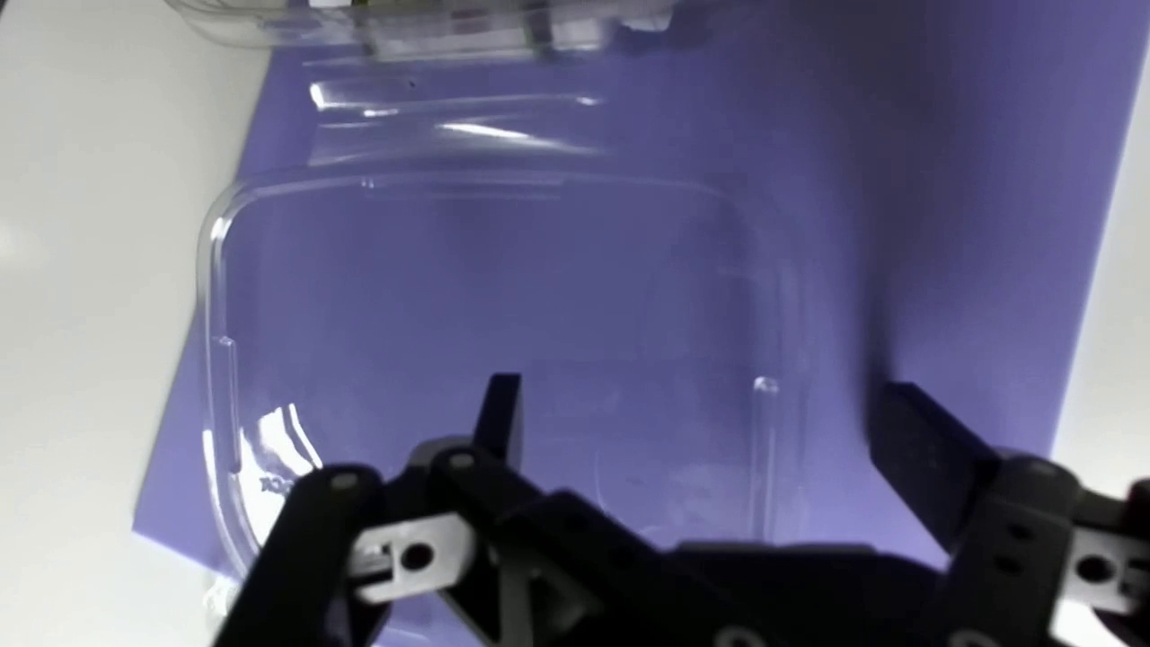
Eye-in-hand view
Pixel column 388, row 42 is 1.9 cm above the table.
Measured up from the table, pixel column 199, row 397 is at 0.0 cm.
